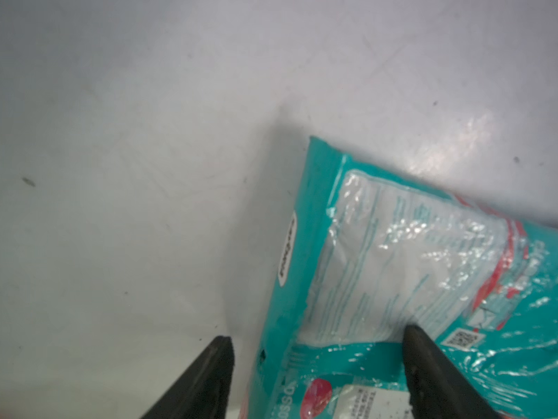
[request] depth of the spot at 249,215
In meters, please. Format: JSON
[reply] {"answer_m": 0.081}
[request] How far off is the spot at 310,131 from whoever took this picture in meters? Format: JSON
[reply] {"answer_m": 0.070}
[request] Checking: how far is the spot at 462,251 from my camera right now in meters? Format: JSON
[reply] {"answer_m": 0.070}
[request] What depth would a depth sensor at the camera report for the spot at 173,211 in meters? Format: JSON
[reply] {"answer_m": 0.081}
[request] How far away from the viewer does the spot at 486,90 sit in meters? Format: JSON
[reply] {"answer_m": 0.064}
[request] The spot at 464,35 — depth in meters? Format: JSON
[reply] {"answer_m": 0.059}
